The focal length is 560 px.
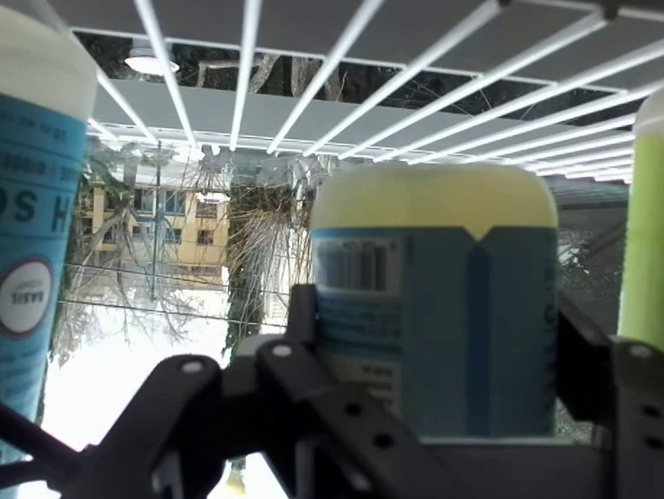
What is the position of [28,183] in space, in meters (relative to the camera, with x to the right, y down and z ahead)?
(-0.072, -0.016, 0.129)

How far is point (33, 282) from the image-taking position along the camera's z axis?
0.448 ft

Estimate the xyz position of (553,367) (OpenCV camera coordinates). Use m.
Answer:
(0.054, 0.029, 0.137)

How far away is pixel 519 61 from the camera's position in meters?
0.159

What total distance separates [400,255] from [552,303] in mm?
41

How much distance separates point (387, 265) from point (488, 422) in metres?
0.042

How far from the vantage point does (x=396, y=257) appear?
0.129 meters

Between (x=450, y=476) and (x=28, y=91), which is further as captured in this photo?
(x=28, y=91)

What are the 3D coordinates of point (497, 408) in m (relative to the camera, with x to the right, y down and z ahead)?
(0.038, 0.036, 0.127)

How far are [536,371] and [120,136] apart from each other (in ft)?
0.957

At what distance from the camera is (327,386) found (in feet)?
0.336

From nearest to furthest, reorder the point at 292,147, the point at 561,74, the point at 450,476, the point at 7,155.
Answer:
the point at 450,476 → the point at 7,155 → the point at 561,74 → the point at 292,147

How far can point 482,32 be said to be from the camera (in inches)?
5.50

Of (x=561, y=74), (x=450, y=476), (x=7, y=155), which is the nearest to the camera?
(x=450, y=476)

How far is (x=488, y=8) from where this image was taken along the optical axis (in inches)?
4.82

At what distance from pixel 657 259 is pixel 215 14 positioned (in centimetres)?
14.1

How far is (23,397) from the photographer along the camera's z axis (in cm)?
14.2

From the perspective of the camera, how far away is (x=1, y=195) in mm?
124

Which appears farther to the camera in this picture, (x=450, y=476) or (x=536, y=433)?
(x=536, y=433)

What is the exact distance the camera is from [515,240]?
0.427 feet

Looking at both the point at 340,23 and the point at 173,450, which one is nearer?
the point at 173,450

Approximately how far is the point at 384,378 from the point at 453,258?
0.031 meters

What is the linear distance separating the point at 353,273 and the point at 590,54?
3.49 inches
